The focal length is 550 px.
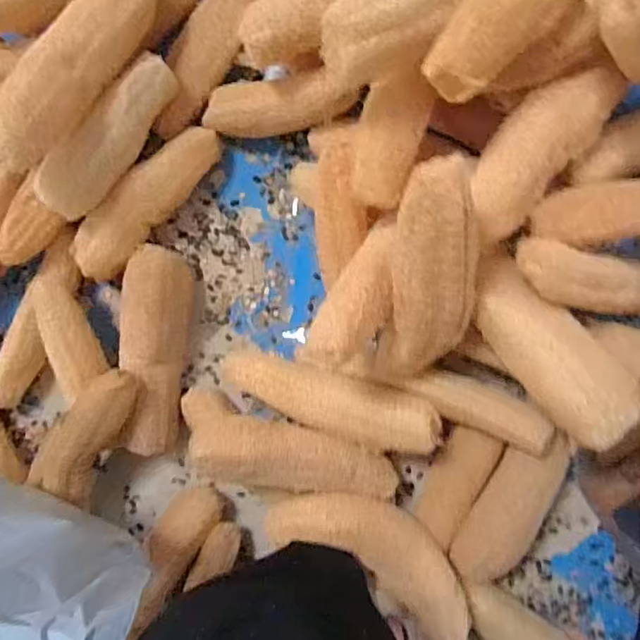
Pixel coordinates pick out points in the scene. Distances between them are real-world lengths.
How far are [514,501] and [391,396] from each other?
18.4cm

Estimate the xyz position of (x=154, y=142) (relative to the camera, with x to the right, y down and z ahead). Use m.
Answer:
(-0.198, -0.213, 0.656)

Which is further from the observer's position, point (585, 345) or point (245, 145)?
point (245, 145)

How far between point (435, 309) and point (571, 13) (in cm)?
28.0

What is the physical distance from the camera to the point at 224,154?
71.2cm

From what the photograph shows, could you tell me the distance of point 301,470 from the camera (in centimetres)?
61.4

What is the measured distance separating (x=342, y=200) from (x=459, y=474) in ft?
1.147

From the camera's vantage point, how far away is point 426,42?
47.6cm

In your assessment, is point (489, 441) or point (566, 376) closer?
point (566, 376)

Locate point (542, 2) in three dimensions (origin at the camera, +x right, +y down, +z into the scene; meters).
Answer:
(0.185, -0.264, 0.454)

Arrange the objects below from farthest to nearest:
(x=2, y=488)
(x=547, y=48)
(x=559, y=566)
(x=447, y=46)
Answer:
(x=559, y=566)
(x=2, y=488)
(x=547, y=48)
(x=447, y=46)

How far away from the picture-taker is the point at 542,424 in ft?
1.923

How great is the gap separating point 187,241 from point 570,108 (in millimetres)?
474

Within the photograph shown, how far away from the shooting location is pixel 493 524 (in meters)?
0.625

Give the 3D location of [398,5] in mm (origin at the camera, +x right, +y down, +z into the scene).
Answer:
(64, -255, 444)

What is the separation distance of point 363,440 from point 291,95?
1.293 feet

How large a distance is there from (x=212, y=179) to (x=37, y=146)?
21.5 centimetres

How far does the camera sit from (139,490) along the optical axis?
0.765 meters

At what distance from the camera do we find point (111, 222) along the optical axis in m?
0.670

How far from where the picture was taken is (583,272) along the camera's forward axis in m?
0.512

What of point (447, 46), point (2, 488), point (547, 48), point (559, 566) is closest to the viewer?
point (447, 46)

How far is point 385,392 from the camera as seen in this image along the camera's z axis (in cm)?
61.9
